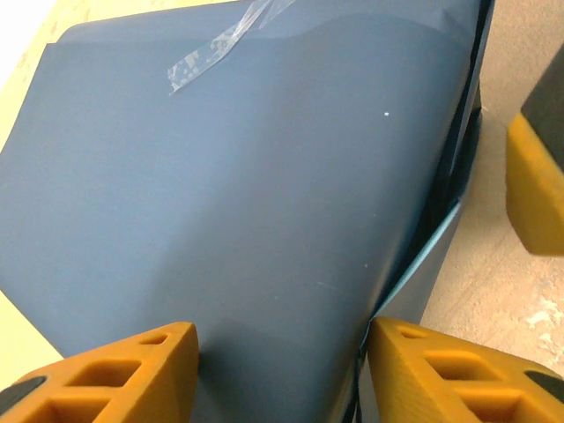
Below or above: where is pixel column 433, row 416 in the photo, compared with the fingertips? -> Below.
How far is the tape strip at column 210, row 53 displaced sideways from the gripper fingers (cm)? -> 2.5 centimetres left.
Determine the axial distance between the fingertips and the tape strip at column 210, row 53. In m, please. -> 0.063 metres.
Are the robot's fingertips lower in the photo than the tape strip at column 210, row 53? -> Yes.
